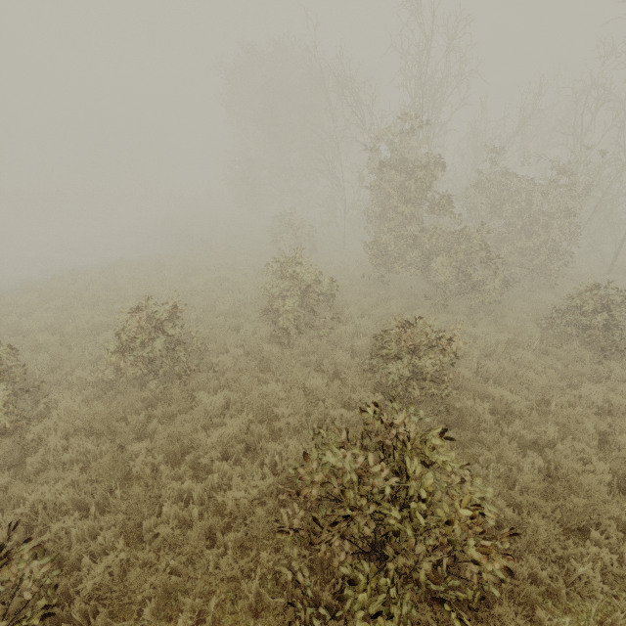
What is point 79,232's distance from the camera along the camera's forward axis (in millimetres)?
29062

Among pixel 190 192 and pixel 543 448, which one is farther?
pixel 190 192

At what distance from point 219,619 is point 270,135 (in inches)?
1104

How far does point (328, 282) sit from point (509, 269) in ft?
27.8

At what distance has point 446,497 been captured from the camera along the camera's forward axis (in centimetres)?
301

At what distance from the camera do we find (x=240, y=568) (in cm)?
392

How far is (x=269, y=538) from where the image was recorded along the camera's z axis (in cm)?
455

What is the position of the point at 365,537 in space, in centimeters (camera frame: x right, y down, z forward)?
(58, 250, 349)

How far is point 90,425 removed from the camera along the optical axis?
601cm

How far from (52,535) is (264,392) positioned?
3.67 m

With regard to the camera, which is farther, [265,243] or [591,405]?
[265,243]

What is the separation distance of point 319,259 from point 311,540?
49.7 feet

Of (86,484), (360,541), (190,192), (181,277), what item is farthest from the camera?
(190,192)

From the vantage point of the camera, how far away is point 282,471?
18.2ft

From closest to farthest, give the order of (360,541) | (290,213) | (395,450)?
(395,450)
(360,541)
(290,213)

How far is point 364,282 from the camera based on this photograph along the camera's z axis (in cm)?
1448

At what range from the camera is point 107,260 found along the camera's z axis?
751 inches

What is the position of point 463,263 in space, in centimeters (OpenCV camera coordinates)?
(554, -182, 1155)

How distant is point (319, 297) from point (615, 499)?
23.4 feet

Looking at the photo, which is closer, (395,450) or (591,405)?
(395,450)

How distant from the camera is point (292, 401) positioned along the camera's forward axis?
263 inches

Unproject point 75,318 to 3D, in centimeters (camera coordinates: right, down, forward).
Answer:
(-784, 18, 1034)
